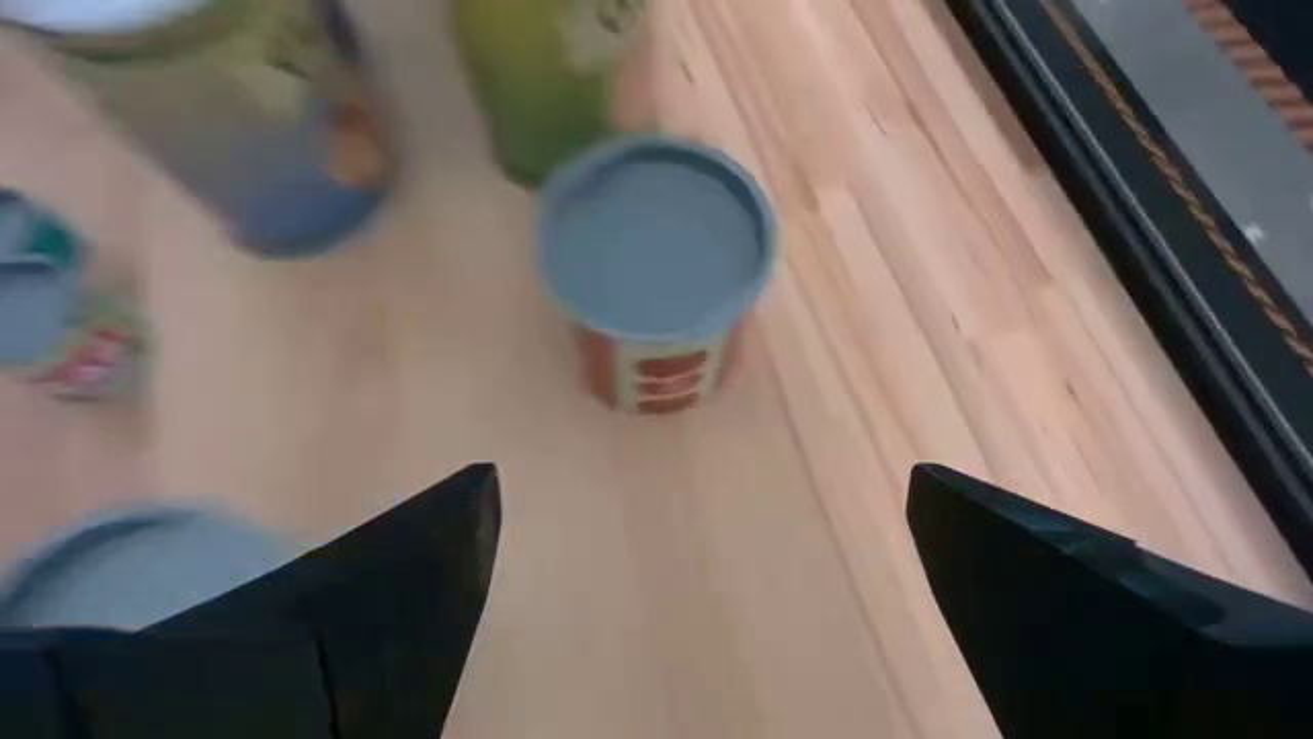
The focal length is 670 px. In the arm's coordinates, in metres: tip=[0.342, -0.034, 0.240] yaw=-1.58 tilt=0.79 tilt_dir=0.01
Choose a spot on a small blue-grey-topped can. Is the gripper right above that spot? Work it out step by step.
Small blue-grey-topped can: pixel (70, 329)
Where the gripper would land: (694, 573)
Error right in the image ≈ -0.309 m
Error up in the image ≈ 0.132 m
Image right, in the arm's axes = (cos(yaw), sin(yaw)) = (cos(-1.58), sin(-1.58)) = (-0.009, -1.000)
Image up, in the arm's axes = (-sin(yaw), cos(yaw)) = (1.000, -0.009)
Move = error right × image right + error up × image up = -0.309 × (-0.009, -1.000) + 0.132 × (1.000, -0.009) = (0.135, 0.308) m
Target = tip + move = (0.342, -0.034) + (0.135, 0.308) = (0.477, 0.274) m
Length of the move = √(0.135² + 0.308²) = 0.336 m
Lined up (within 0.02 m)? 0.336 ≥ 0.02, so no
